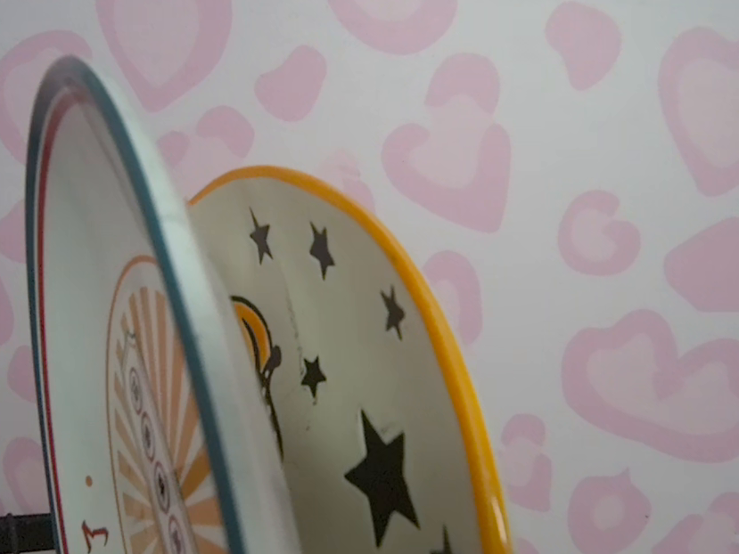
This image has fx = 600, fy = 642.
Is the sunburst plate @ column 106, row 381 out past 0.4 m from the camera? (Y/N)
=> N
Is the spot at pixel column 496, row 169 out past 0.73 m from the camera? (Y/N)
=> N
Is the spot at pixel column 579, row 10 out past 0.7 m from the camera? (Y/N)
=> N
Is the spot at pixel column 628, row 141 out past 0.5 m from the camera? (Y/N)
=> N
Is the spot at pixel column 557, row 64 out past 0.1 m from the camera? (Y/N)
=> Y
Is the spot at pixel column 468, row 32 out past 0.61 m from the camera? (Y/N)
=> N
